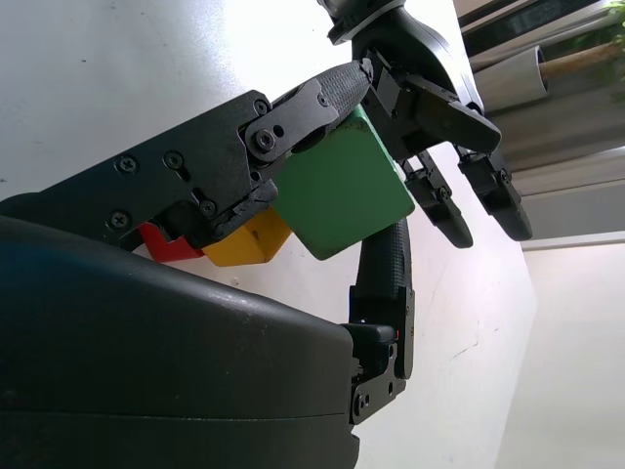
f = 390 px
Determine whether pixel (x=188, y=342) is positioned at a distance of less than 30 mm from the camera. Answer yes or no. No.
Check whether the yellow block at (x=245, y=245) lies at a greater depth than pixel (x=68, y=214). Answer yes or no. Yes.
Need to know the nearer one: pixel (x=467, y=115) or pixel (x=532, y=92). Pixel (x=467, y=115) is closer.
